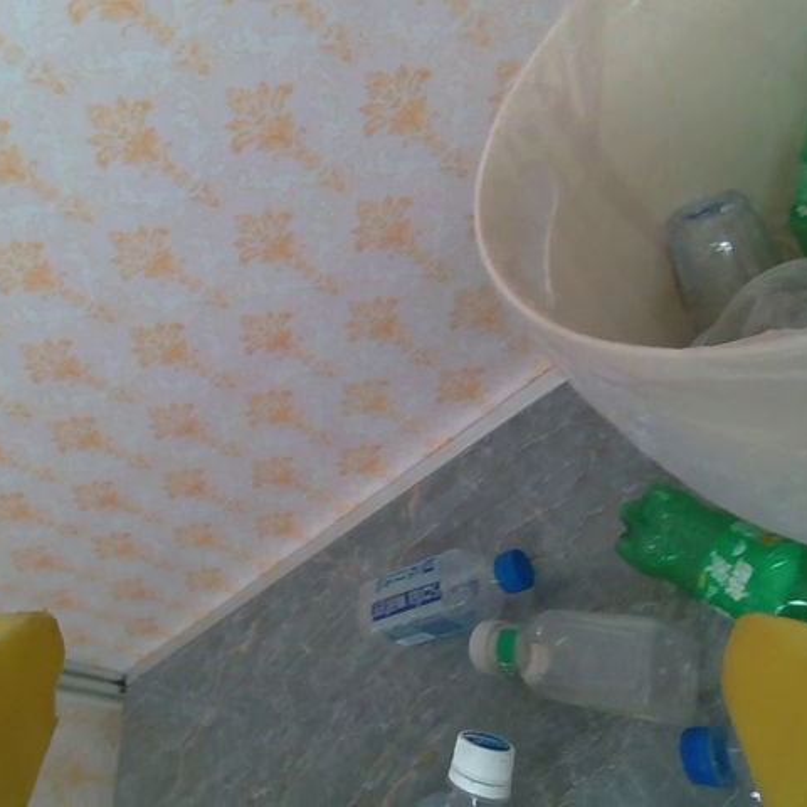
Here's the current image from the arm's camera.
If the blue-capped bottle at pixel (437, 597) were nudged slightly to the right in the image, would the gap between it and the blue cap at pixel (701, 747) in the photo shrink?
yes

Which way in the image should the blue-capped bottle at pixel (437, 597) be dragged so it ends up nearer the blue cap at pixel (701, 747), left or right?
right

